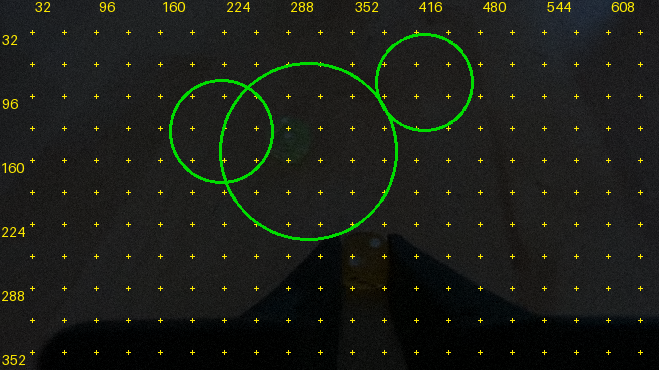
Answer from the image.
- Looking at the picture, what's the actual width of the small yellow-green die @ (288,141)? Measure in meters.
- 0.016 m
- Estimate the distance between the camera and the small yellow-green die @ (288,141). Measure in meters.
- 0.112 m
